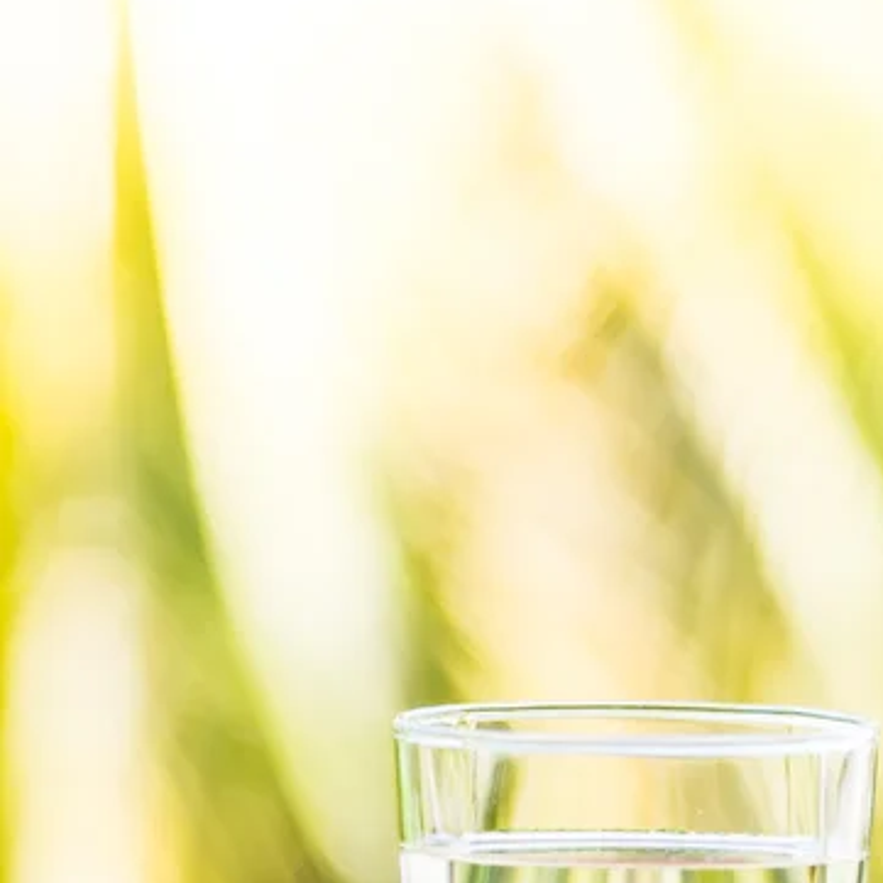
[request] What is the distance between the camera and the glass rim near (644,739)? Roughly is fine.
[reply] Around 46 cm.
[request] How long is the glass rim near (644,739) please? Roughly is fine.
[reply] around 8 cm
